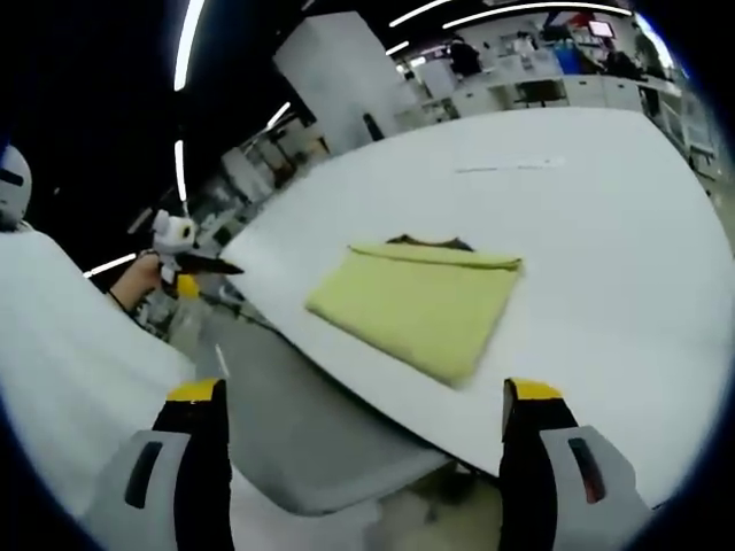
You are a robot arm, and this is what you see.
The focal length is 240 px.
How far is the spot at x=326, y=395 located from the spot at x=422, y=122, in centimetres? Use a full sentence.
The direct distance between the spot at x=326, y=395 and the spot at x=422, y=122 works out to 305 cm.

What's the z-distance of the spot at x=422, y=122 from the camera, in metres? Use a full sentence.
The distance between the lens and the spot at x=422, y=122 is 2.46 m.

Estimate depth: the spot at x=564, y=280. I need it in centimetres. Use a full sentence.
Seen from the camera, the spot at x=564, y=280 lies at a depth of 24 cm.

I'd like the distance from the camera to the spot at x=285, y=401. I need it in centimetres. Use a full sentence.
The camera sees the spot at x=285, y=401 at a depth of 35 cm.

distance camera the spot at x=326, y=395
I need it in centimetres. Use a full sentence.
The spot at x=326, y=395 is at a depth of 33 cm.

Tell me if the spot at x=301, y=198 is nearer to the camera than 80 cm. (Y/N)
N

